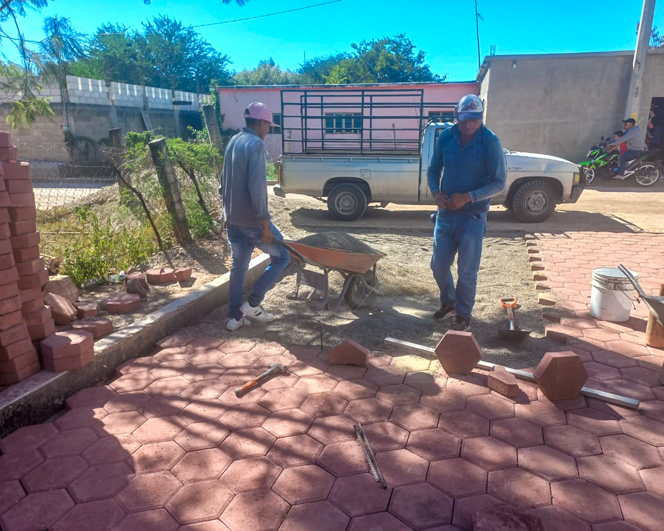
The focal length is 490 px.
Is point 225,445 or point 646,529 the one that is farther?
point 225,445

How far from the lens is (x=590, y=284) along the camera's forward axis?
18.3 feet

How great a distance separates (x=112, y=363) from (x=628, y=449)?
347 cm

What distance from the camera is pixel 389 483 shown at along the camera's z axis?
8.12 ft

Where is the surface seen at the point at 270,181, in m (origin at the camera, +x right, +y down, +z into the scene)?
(-2.02, -2.78, 16.33)

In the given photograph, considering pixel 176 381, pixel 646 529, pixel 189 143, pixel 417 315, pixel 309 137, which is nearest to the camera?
pixel 646 529

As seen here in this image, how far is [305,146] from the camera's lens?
412 inches

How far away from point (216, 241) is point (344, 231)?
9.01ft

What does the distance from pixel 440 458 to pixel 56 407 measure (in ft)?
8.15

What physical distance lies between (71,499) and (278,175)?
8380 mm

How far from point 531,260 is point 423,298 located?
85.9 inches

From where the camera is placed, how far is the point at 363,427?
117 inches

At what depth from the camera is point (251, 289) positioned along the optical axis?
18.8 ft

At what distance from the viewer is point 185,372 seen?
12.2 feet

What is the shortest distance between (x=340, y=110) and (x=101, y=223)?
692 inches

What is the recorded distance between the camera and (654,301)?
3.28 m

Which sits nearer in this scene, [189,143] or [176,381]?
[176,381]

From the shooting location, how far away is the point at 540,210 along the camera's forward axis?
949 cm

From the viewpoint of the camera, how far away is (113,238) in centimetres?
657

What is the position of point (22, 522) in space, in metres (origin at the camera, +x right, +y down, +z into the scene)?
(-1.41, 1.17, 2.25)

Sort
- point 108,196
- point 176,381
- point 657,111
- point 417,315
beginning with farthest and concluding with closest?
point 657,111, point 108,196, point 417,315, point 176,381

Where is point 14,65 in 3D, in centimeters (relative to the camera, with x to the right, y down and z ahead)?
(-638, -402, 993)

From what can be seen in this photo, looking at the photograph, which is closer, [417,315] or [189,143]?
[417,315]
